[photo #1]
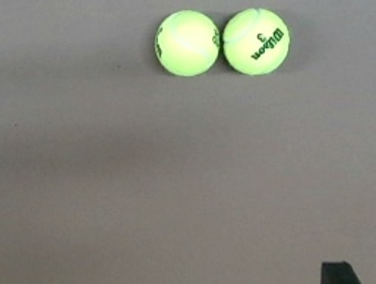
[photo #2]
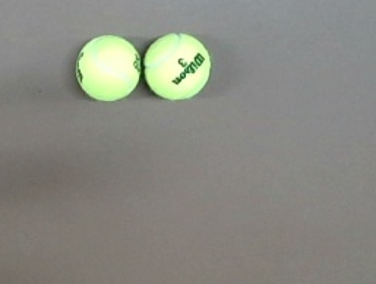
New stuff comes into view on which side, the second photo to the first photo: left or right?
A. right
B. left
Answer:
B
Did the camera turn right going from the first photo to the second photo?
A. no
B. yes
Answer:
B
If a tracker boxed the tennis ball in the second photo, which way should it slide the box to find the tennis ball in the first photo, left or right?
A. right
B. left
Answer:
A
